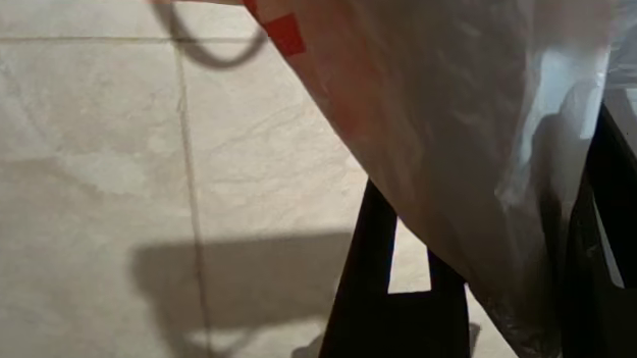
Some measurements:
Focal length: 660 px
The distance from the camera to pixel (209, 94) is 0.389 metres.
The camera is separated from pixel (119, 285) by 0.480 metres.
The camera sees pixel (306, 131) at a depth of 0.410 metres.
